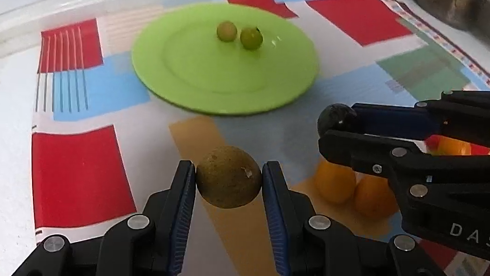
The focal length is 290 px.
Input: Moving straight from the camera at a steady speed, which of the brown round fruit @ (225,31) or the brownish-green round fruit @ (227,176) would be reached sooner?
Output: the brownish-green round fruit
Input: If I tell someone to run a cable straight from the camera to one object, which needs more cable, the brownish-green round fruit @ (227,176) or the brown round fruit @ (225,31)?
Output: the brown round fruit
